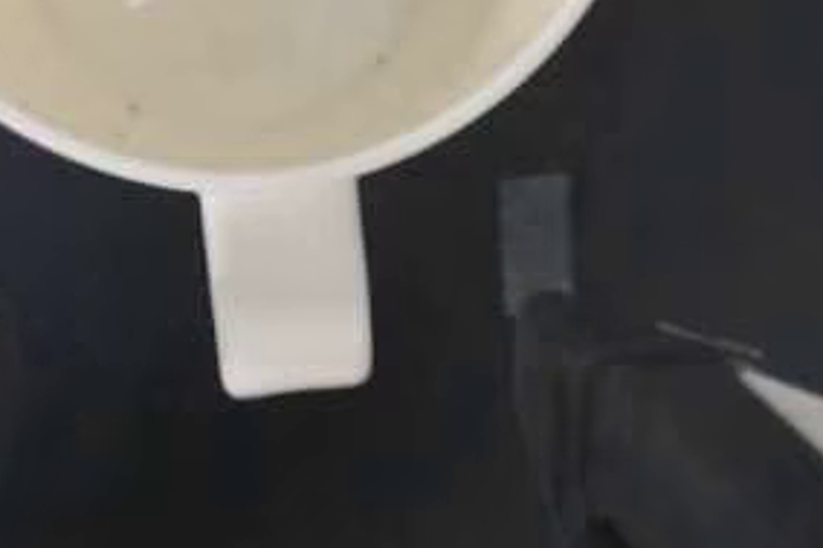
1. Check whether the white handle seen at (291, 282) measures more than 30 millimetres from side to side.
nope
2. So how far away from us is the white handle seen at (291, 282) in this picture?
178 millimetres
